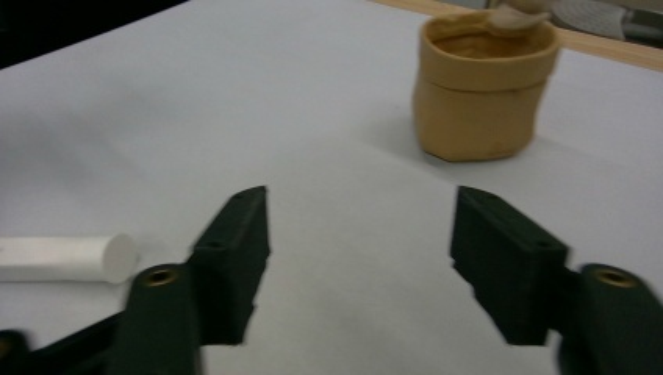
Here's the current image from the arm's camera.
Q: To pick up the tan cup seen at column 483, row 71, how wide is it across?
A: ~70 mm
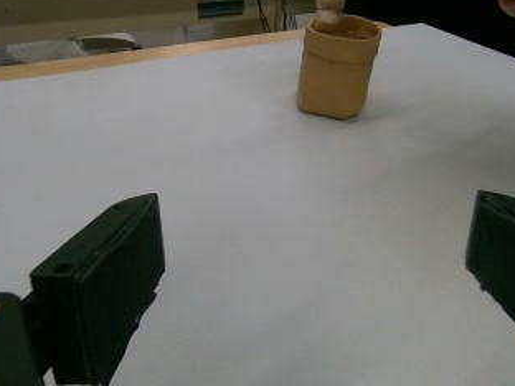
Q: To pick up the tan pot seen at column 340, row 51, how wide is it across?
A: ~60 mm
